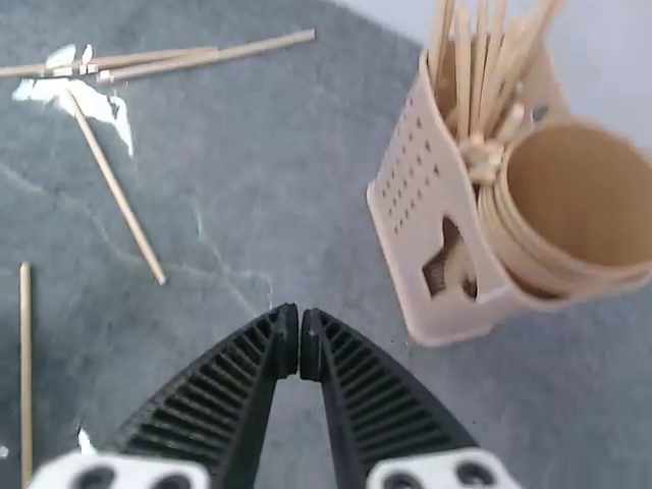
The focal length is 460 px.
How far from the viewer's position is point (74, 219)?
353 millimetres

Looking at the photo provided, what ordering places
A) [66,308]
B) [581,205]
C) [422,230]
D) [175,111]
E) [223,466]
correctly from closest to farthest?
[223,466], [581,205], [422,230], [66,308], [175,111]

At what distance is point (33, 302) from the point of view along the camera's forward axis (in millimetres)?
331

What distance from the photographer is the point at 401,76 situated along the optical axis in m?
0.421

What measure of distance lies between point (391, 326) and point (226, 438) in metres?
0.274

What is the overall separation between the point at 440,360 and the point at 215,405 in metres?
0.279

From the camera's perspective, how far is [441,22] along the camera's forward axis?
22.4 centimetres

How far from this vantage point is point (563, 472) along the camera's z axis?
1.060 feet

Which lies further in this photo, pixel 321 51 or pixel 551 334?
pixel 321 51

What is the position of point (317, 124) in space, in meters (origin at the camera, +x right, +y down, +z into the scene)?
(-0.003, -0.098, 0.399)

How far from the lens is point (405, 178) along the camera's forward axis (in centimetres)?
29.4

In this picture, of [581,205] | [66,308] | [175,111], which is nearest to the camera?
[581,205]

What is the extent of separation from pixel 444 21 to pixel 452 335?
0.660ft

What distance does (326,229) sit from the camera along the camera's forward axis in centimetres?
36.9

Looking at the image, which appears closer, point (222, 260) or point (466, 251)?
point (466, 251)

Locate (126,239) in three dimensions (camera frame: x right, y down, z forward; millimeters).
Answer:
(-146, 1, 351)

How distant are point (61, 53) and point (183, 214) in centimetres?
18.8

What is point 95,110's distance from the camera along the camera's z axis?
386 mm

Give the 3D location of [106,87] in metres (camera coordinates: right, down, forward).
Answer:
(-0.181, -0.129, 0.394)

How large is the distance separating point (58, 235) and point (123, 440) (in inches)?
12.34

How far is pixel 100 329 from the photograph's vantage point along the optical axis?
328 millimetres

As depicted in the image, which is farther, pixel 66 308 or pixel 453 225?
pixel 66 308

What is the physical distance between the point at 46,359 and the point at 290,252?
7.27 inches
